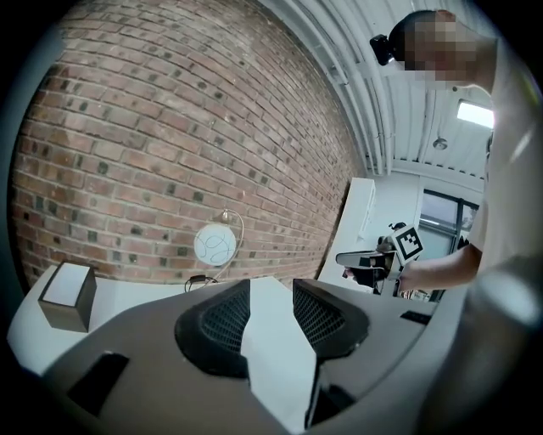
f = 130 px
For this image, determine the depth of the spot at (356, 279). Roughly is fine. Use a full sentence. Along the camera's viewing axis, the spot at (356, 279) is 27 cm out.
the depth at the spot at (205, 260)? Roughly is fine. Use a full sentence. By my estimate, the spot at (205, 260) is 34 cm from the camera.
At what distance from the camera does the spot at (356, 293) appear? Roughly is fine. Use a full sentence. The distance from the camera to the spot at (356, 293) is 6 cm.
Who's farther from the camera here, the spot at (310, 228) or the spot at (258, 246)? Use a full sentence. Of the spot at (310, 228) and the spot at (258, 246), the camera is farther from the spot at (310, 228).
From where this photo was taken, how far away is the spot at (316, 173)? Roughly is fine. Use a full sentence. From the viewpoint of this photo, the spot at (316, 173) is 95 cm away.
